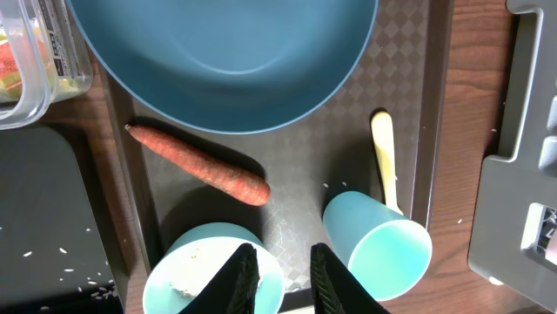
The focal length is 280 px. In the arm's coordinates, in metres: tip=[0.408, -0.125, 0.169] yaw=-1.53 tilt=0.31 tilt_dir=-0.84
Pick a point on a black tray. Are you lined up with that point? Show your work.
Black tray: pixel (312, 157)
Spot straight below the gripper: (233, 146)
Gap right in the picture: about 0.075 m
Gap up in the picture: about -0.014 m
Picture right, in the arm's axes = (cos(yaw), sin(yaw)) = (cos(-1.53), sin(-1.53)) = (0.041, -0.999)
Picture up, in the arm's axes = (-sin(yaw), cos(yaw)) = (0.999, 0.041)
Move = gap right * picture right + gap up * picture up = 0.075 * (0.041, -0.999) + (-0.014) * (0.999, 0.041) = (-0.011, -0.075) m
Goal = tip + move = (0.408, -0.125) + (-0.011, -0.075) = (0.397, -0.200) m
Length of the move = sqrt((-0.011)^2 + (-0.075)^2) = 0.076 m
Lined up (within 0.02 m)? 0.076 >= 0.02, so no
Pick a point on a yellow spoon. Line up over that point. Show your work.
Yellow spoon: pixel (381, 121)
Spot straight below the gripper: (233, 146)
Gap right in the picture: about 0.143 m
Gap up in the picture: about 0.021 m
Picture right, in the arm's axes = (cos(yaw), sin(yaw)) = (cos(-1.53), sin(-1.53)) = (0.041, -0.999)
Picture up, in the arm's axes = (-sin(yaw), cos(yaw)) = (0.999, 0.041)
Move = gap right * picture right + gap up * picture up = 0.143 * (0.041, -0.999) + 0.021 * (0.999, 0.041) = (0.027, -0.142) m
Goal = tip + move = (0.408, -0.125) + (0.027, -0.142) = (0.435, -0.267) m
Length of the move = sqrt(0.027^2 + (-0.142)^2) = 0.145 m
Lined up to begin with (within 0.02 m)? 0.145 >= 0.02, so no
